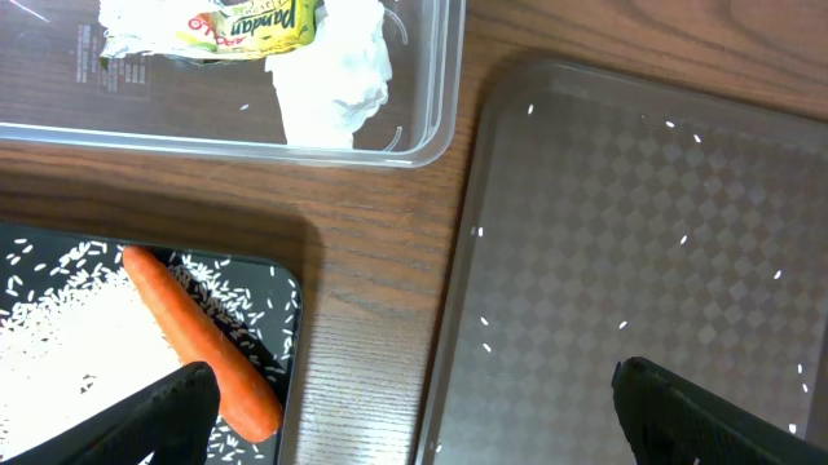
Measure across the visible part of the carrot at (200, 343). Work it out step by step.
Actual size ≈ 14.0 cm
Edges: (127, 248), (271, 434)
Size in pixels = sqrt((271 - 127)^2 + (434 - 248)^2) = 235 px
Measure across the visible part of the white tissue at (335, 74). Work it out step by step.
Actual size ≈ 7.1 cm
Edges: (272, 74), (391, 74)
Size in pixels = 391 - 272 = 119 px
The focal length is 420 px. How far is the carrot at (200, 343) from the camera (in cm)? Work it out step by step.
Distance = focal length * actual size / size in pixels = 420 * 14.0 / 235 = 25.0 cm
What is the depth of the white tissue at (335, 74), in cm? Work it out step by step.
Distance = focal length * actual size / size in pixels = 420 * 7.1 / 119 = 25.1 cm
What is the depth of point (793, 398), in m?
0.30
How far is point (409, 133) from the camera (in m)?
0.28
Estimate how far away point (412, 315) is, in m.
0.28
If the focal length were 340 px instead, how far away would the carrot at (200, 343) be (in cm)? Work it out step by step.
Distance = focal length * actual size / size in pixels = 340 * 14.0 / 235 = 20.3 cm
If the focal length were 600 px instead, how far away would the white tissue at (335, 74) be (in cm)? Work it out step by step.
Distance = focal length * actual size / size in pixels = 600 * 7.1 / 119 = 35.8 cm
